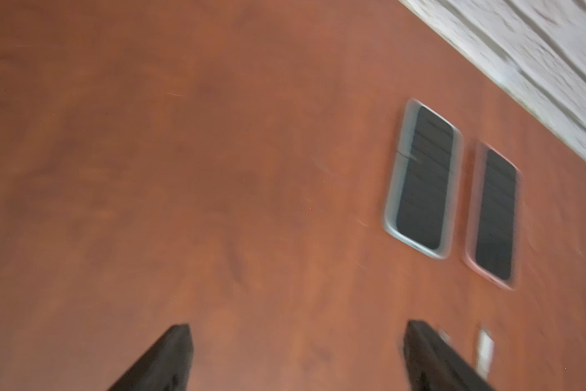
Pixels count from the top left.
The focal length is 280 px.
Question: How far should you strafe to line up with the phone at (422, 197)? (Unit: millimetres) Just the number. Positive means left.
Answer: -120

